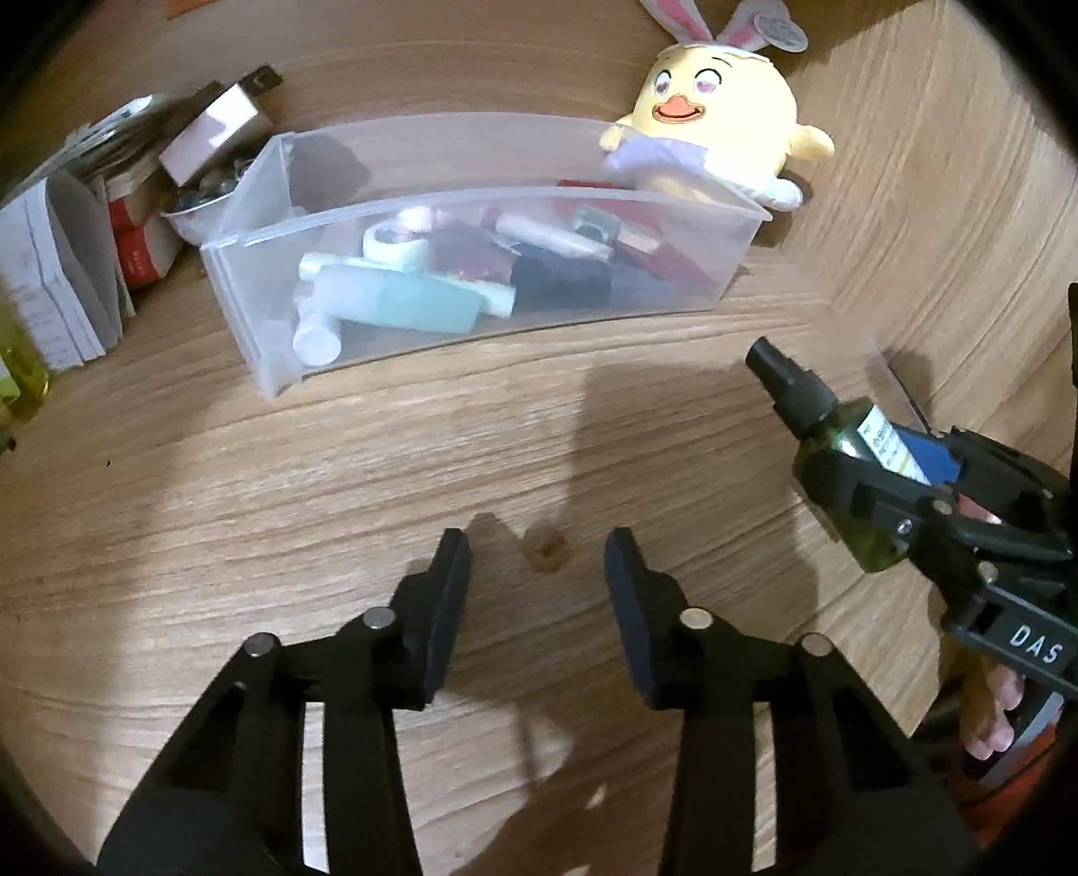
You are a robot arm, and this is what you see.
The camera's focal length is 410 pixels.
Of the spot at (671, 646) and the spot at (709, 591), the spot at (671, 646) is higher.
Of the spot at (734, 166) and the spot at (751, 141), the spot at (751, 141) is higher.
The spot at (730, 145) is 9 cm above the work surface.
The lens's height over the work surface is 13 cm.
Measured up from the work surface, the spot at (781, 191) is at 8 cm.
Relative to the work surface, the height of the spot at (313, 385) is 0 cm.
